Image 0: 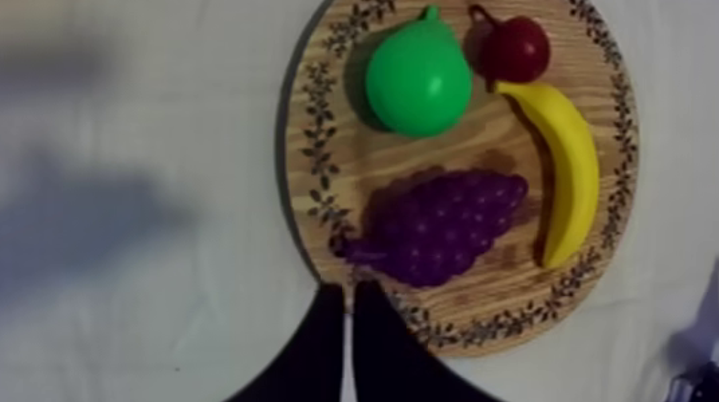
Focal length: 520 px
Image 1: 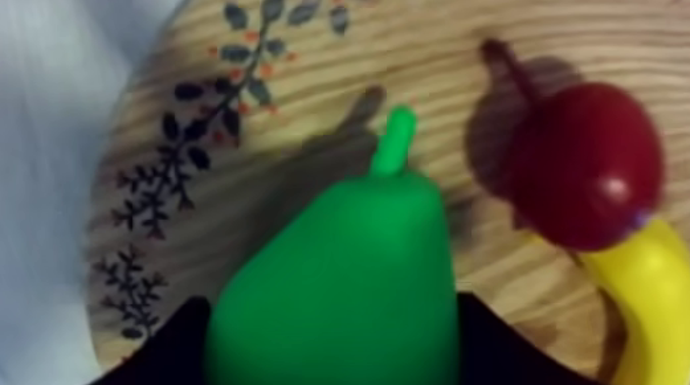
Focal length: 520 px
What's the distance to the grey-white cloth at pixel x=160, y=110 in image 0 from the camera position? 31.3 cm
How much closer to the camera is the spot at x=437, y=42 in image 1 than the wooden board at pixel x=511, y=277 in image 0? 26.3 cm
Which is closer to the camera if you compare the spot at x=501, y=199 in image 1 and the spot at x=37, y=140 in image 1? the spot at x=37, y=140 in image 1
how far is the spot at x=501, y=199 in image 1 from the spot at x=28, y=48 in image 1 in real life 16.5 cm
